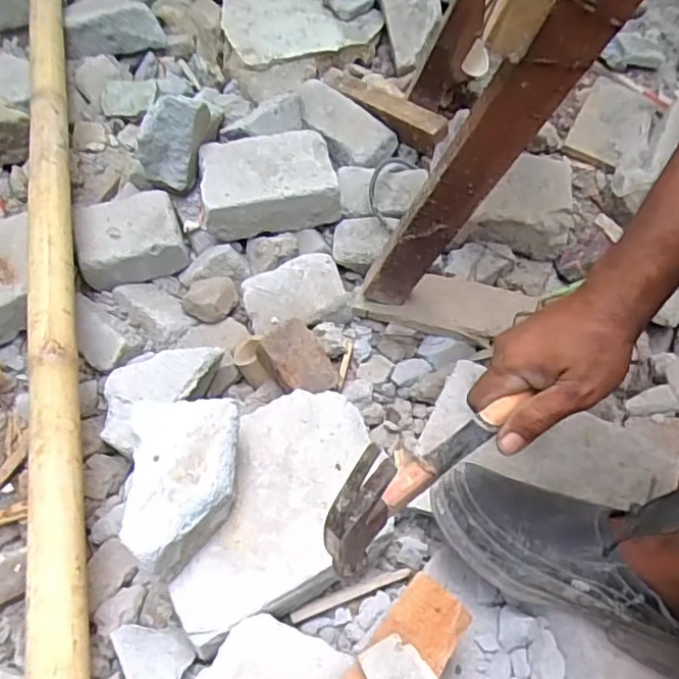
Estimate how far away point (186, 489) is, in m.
0.542
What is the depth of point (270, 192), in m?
0.865
